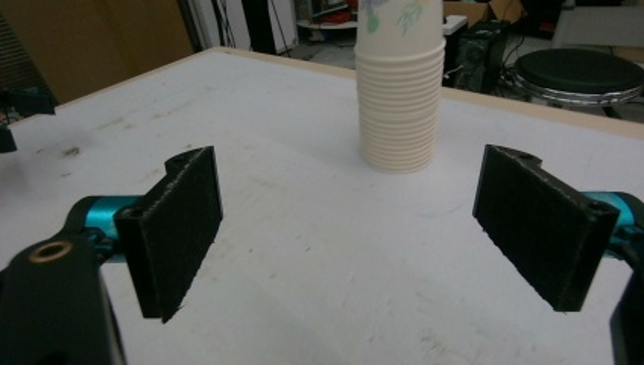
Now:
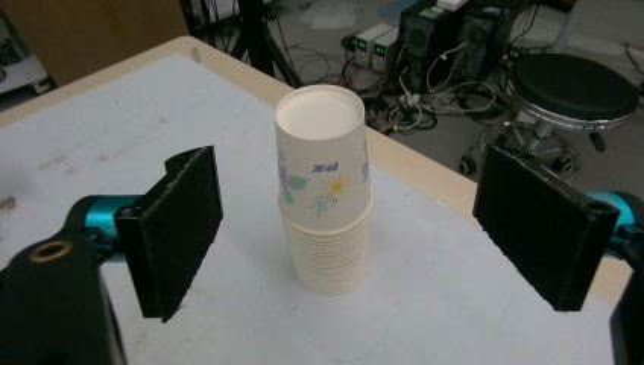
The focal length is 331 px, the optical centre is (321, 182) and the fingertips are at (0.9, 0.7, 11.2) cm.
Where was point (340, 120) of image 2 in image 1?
out of view
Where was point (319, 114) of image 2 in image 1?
out of view
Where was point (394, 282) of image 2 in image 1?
[466, 159]
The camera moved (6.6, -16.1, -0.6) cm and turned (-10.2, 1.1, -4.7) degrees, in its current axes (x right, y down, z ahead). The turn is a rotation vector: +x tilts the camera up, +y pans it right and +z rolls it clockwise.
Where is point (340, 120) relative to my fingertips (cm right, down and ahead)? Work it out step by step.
In image 1: out of view, so can't triangulate
Depth ≈ 19.5 cm
Right of the camera = (x − centre x) × depth ÷ focal length = (340 − 321) × 19.5 ÷ 331 = 1.1 cm
Down from the camera = (y − centre y) × depth ÷ focal length = (120 − 182) × 19.5 ÷ 331 = -3.7 cm
From the fingertips = (right, down, depth) − fingertips = (1.1, -3.7, 19.5) − (0.9, 0.7, 11.2) = (0.2, -4.4, 8.3) cm
Between the fingers? no
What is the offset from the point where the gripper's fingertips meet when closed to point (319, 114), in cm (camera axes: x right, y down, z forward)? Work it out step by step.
In image 1: out of view, so can't triangulate
Depth ≈ 20.0 cm
Right of the camera = (x − centre x) × depth ÷ focal length = (319 − 321) × 20.0 ÷ 331 = -0.1 cm
Down from the camera = (y − centre y) × depth ÷ focal length = (114 − 182) × 20.0 ÷ 331 = -4.1 cm
From the fingertips = (right, down, depth) − fingertips = (-0.1, -4.1, 20.0) − (0.9, 0.7, 11.2) = (-1.0, -4.8, 8.8) cm
Between the fingers? no
